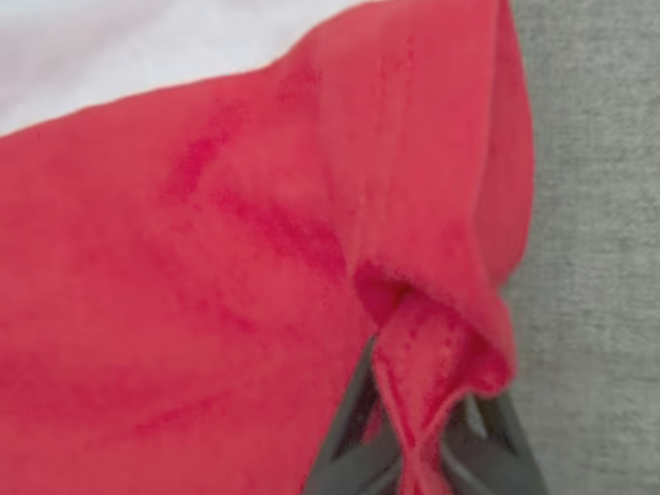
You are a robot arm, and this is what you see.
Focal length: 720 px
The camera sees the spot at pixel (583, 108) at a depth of 4.9 inches.
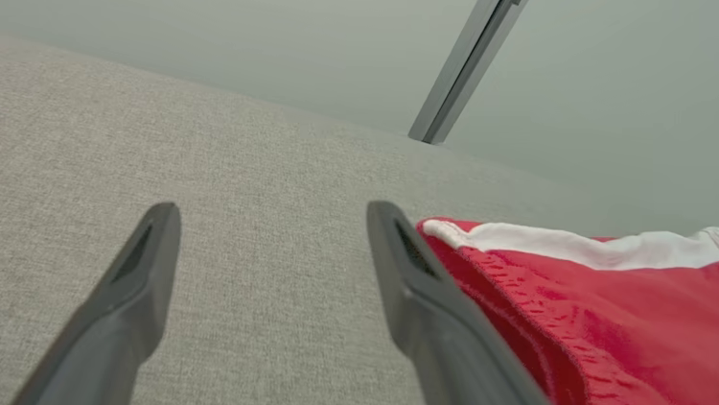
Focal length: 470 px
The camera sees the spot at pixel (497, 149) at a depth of 32.3 inches.
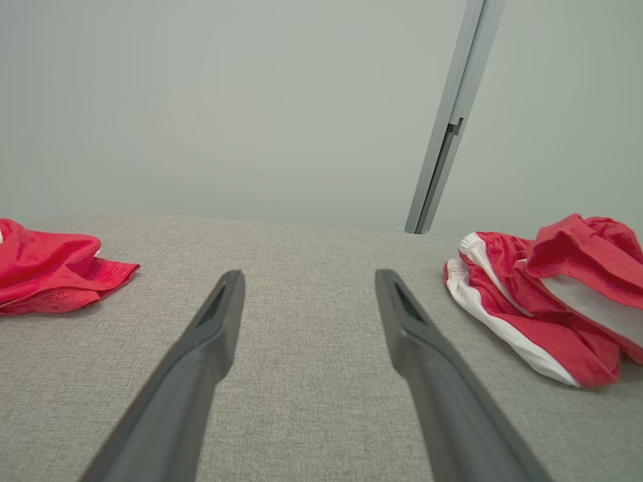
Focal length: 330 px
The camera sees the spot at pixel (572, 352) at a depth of 9.2 inches.
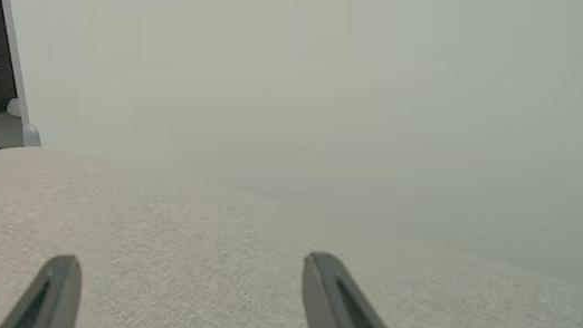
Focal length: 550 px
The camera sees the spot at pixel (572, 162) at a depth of 24.0 inches.
